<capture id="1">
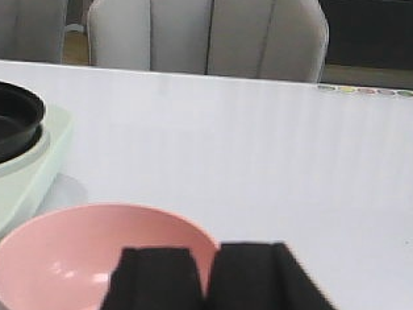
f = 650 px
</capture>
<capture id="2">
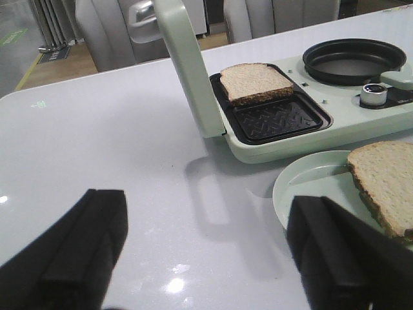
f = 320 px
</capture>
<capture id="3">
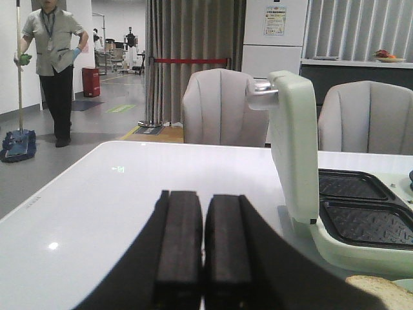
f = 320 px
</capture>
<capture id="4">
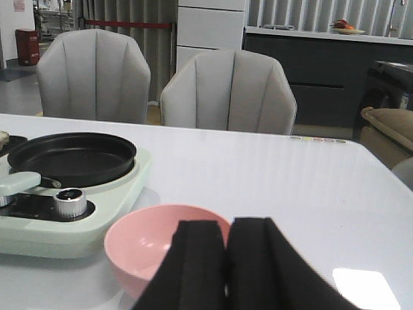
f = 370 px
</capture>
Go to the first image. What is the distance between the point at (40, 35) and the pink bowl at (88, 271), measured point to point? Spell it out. One hundred thirty-eight centimetres.
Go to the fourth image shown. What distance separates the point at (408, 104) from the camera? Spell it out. One hundred sixty-five centimetres.
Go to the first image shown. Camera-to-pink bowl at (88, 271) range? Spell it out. Forty-two centimetres.
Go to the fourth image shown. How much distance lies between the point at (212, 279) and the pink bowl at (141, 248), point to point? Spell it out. Thirty-four centimetres.
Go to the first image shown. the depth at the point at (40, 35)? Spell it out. One hundred seventy centimetres.
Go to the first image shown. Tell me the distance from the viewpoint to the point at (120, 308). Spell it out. Nine centimetres.
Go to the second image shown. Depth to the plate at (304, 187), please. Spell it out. Forty-two centimetres.
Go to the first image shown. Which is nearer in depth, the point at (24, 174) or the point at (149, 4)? The point at (24, 174).
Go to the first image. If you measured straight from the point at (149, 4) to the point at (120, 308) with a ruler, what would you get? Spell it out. One hundred twenty-seven centimetres.
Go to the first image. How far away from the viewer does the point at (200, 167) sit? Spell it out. Sixty-four centimetres.
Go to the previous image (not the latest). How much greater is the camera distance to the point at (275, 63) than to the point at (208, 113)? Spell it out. One hundred forty centimetres.
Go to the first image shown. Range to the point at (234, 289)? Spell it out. Ten centimetres.
